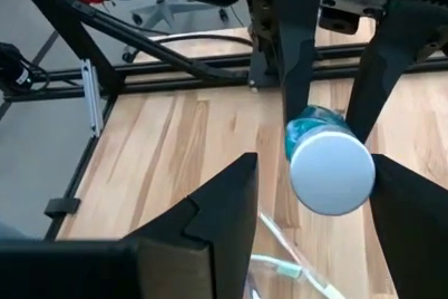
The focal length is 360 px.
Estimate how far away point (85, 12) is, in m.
0.616
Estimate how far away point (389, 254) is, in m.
0.089
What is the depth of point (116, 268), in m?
0.035
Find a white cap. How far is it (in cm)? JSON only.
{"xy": [331, 166], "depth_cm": 9.2}
